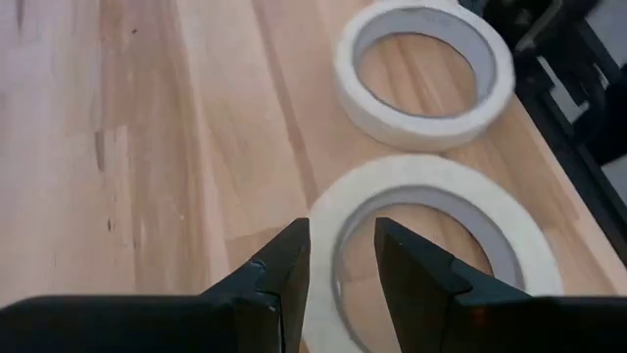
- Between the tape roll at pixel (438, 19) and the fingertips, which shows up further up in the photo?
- The tape roll at pixel (438, 19) is further up in the photo.
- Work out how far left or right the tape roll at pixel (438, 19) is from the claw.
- 7 cm to the right or so.
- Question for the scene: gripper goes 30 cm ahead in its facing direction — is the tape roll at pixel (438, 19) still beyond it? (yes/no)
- No
